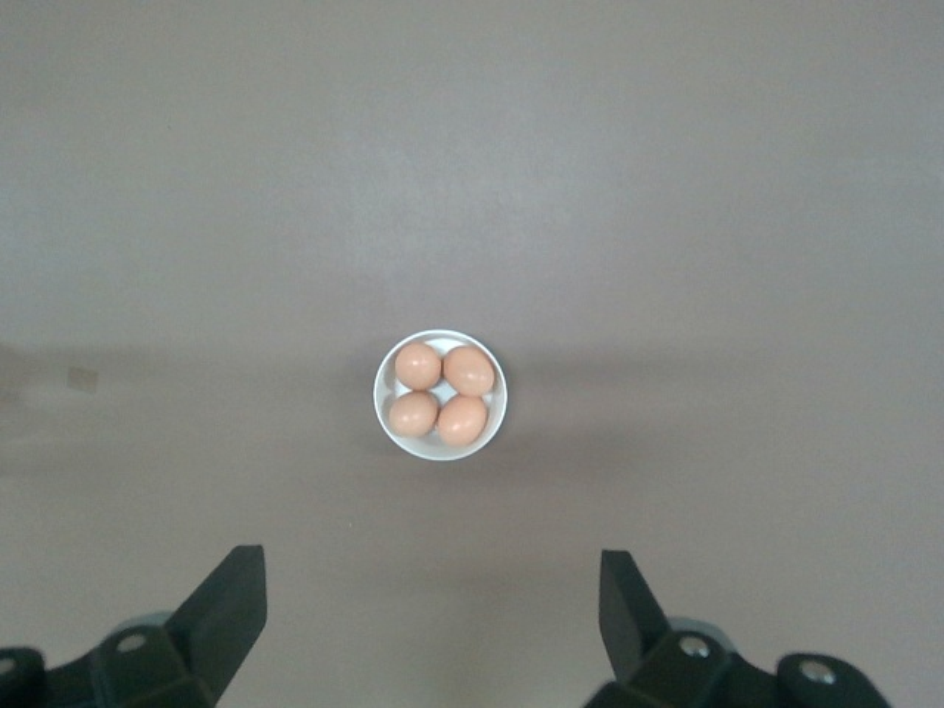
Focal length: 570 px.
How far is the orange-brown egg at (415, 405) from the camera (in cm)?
50.9
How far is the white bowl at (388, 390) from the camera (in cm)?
51.9
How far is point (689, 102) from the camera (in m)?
0.510
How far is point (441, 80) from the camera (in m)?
0.514
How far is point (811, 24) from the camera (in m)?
0.498
